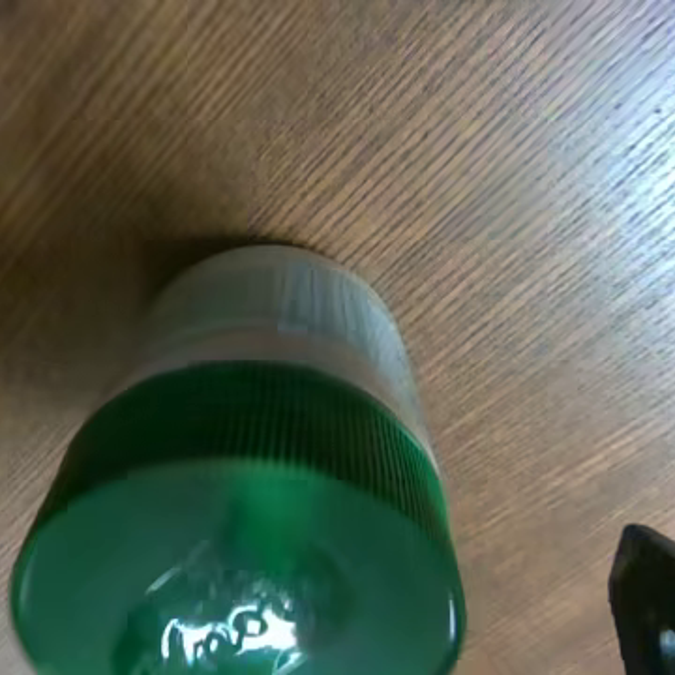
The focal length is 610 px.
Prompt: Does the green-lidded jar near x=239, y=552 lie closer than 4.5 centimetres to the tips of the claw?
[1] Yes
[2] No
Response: 1

